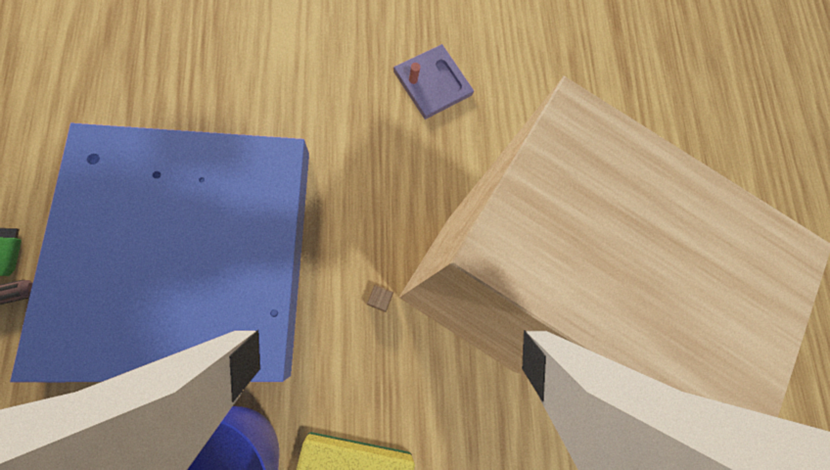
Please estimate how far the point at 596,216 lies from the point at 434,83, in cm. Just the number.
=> 30.4
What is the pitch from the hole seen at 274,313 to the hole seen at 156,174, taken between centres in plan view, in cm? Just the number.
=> 15.6
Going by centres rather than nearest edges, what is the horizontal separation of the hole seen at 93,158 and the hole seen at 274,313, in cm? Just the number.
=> 20.2
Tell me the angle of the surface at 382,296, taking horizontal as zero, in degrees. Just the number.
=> 0
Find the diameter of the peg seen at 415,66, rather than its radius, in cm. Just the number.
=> 1.0
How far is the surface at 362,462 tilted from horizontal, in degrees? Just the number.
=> 0
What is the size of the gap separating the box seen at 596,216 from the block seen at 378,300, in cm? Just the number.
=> 0.7
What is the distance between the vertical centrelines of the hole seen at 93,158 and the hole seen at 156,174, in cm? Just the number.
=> 5.3
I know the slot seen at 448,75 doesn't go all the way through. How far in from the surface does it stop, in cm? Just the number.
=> 0.6
